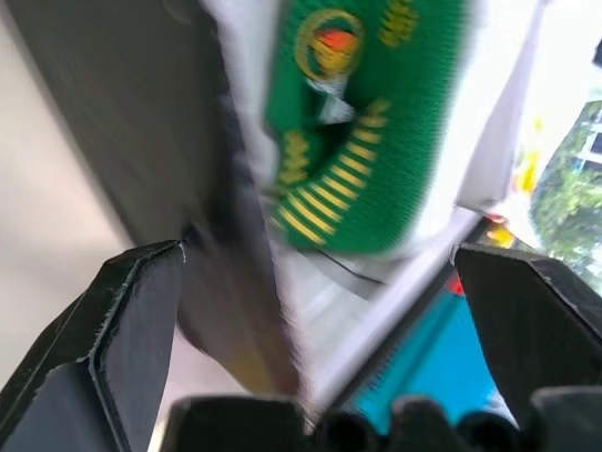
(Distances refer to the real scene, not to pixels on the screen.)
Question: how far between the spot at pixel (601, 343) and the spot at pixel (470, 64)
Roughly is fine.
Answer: approximately 8 cm

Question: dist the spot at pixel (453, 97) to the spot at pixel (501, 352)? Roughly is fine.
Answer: approximately 7 cm

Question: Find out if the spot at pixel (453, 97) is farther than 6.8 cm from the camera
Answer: yes

